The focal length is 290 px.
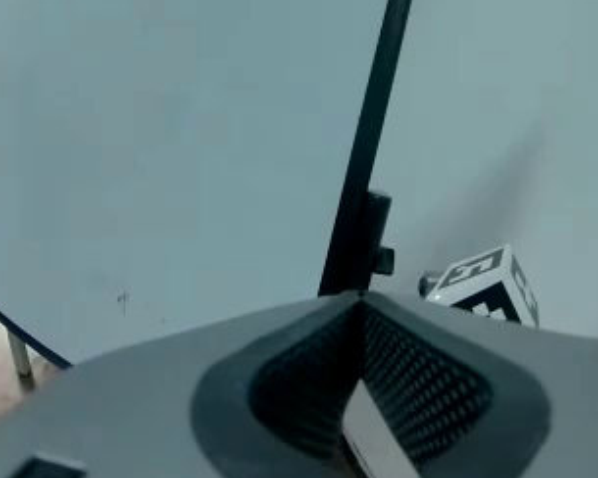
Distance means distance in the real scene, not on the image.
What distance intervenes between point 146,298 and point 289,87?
9.73 inches

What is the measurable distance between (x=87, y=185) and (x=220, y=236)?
0.503ft

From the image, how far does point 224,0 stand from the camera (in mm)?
194

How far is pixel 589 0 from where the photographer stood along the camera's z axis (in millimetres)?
295

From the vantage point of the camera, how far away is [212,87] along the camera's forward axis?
220 mm

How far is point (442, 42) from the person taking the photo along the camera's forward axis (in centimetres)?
74.3

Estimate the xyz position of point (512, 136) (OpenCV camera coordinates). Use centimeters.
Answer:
(49.3, -21.3, 54.3)

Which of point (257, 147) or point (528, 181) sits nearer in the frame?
point (257, 147)

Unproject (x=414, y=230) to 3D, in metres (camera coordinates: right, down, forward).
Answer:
(0.350, -0.016, 0.873)

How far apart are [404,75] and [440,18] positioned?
254mm

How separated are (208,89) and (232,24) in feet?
0.190

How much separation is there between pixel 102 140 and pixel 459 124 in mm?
805

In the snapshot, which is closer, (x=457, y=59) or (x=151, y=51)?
(x=151, y=51)

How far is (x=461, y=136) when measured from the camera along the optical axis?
0.691m

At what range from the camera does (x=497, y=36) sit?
0.543 meters

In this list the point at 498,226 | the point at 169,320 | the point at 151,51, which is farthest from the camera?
the point at 498,226

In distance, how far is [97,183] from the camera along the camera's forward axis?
0.271m

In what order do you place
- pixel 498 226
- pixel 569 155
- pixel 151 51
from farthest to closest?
pixel 498 226
pixel 569 155
pixel 151 51

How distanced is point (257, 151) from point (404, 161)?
818 mm

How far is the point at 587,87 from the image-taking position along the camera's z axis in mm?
357

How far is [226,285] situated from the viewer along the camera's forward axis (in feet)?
0.907

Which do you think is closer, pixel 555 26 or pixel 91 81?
pixel 91 81

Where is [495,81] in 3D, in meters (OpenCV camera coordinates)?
(0.501, -0.380, 0.572)
